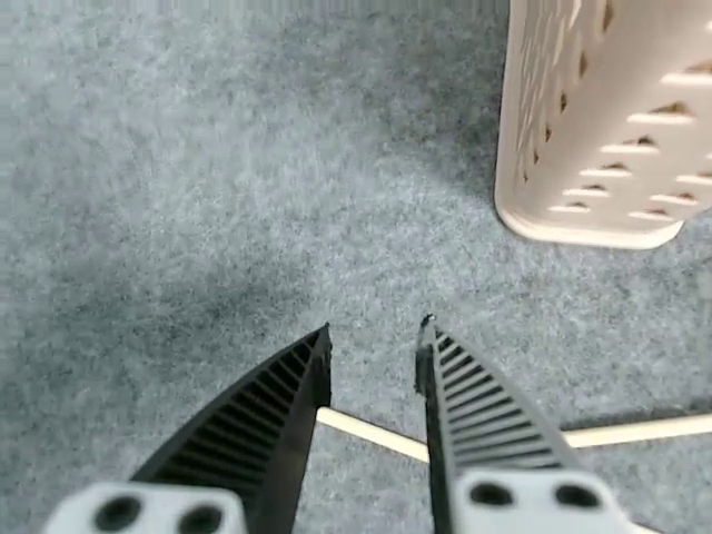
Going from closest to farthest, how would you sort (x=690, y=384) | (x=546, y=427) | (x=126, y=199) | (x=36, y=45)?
(x=546, y=427)
(x=690, y=384)
(x=126, y=199)
(x=36, y=45)

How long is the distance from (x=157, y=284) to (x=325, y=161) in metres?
0.087

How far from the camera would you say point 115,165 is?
22.6 cm

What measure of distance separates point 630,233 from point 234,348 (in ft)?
0.514

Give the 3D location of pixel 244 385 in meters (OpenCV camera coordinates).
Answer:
(-0.024, 0.026, 0.107)

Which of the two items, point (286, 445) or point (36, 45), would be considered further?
point (36, 45)

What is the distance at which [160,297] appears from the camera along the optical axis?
0.209 m

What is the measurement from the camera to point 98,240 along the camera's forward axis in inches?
8.60

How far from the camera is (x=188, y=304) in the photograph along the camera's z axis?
20.7 cm

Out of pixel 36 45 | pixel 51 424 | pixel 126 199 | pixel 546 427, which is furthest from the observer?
pixel 36 45

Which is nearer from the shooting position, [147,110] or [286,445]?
[286,445]

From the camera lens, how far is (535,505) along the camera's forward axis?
7.2 centimetres

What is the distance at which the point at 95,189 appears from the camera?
0.225 metres

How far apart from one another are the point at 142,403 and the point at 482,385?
14.9 centimetres

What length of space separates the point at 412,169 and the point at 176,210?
4.04 inches

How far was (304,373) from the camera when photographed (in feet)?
0.383

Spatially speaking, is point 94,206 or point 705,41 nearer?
point 705,41

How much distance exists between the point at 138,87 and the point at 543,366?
21.4cm

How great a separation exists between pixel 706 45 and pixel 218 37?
0.675ft

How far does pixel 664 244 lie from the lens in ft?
0.633

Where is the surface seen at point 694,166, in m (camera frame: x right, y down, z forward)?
(0.090, -0.026, 0.134)

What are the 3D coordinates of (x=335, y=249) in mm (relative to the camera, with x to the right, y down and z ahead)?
(-8, -6, 205)

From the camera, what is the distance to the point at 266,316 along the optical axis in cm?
20.2
